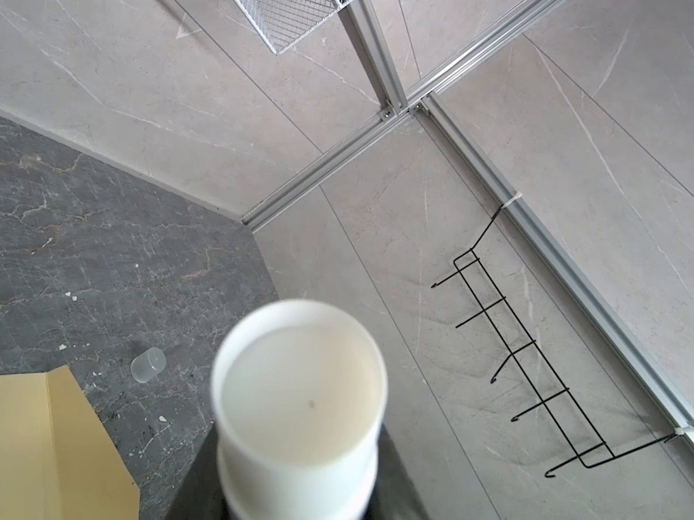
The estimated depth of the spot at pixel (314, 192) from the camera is 0.882 metres.
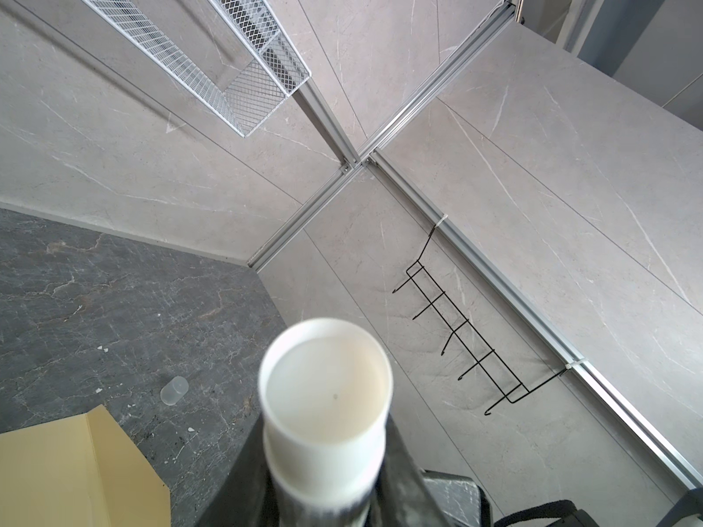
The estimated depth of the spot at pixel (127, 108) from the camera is 0.387 metres.
